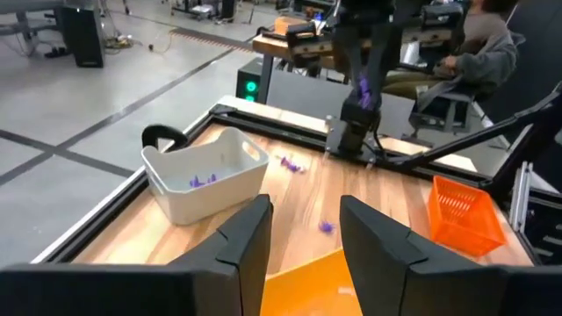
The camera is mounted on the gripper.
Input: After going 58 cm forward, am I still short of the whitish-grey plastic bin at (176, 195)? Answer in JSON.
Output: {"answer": false}
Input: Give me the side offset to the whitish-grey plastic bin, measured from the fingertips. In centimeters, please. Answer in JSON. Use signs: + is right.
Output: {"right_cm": -16.6}
